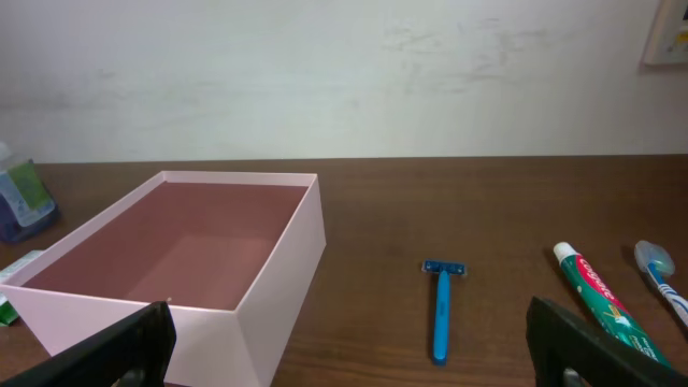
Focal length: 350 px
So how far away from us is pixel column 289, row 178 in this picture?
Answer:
Pixel column 289, row 178 sits about 384 mm away.
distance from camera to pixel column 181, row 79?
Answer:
Approximately 614 mm.
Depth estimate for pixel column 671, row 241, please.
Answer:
Looks like 370 mm.
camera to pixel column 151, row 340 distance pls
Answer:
Roughly 87 mm from the viewpoint.
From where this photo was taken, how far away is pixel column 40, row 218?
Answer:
Depth: 503 mm.
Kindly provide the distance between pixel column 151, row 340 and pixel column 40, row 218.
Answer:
About 571 mm apart.
